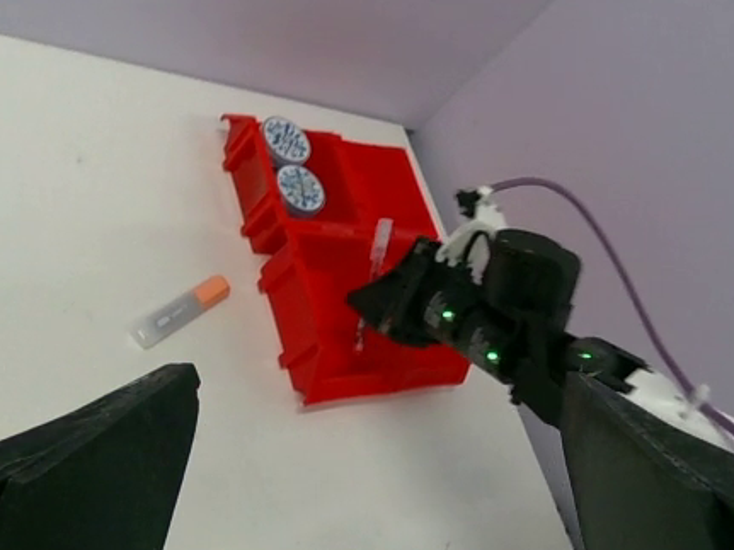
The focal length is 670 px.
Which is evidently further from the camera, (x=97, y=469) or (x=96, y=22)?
(x=96, y=22)

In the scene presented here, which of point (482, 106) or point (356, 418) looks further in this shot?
point (482, 106)

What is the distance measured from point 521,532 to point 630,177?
46.5 centimetres

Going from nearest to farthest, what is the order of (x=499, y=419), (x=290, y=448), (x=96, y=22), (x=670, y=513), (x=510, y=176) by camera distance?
1. (x=670, y=513)
2. (x=290, y=448)
3. (x=96, y=22)
4. (x=499, y=419)
5. (x=510, y=176)

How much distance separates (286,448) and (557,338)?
0.970 ft

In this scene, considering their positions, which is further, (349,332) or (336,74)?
(336,74)

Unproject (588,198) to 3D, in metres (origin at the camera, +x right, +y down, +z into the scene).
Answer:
(0.295, -0.102, 0.882)

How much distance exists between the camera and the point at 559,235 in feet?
2.996

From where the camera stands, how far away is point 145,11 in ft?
2.392

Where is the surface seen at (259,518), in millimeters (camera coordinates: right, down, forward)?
(-98, 223, 606)

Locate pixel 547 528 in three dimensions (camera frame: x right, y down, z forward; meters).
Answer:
(0.231, 0.325, 0.830)

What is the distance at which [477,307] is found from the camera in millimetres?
563

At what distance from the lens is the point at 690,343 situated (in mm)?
781

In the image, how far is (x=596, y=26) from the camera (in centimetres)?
87.4

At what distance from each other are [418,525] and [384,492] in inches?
2.14

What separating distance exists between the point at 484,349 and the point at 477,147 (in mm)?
544

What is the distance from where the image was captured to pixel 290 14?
79.7 centimetres

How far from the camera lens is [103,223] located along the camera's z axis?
662 mm

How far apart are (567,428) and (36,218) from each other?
23.55 inches

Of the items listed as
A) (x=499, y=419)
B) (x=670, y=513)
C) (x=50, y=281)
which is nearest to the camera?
(x=670, y=513)

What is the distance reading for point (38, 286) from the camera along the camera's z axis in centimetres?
59.1

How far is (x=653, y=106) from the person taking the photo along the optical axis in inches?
32.18

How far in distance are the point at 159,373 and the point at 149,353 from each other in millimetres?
513
